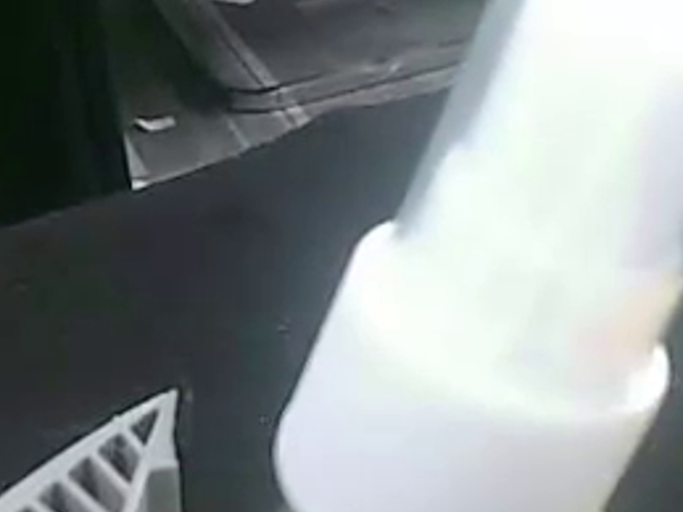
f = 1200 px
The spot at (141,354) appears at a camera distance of 26.7 cm.
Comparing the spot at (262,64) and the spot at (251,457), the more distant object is the spot at (262,64).
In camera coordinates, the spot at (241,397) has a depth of 25.4 cm.
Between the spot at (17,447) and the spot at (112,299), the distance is 4.8 cm.
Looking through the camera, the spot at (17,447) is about 24.6 cm away.
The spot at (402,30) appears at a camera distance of 181.7 cm.
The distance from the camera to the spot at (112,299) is 28.3 cm.
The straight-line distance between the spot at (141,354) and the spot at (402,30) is 159.8 cm.
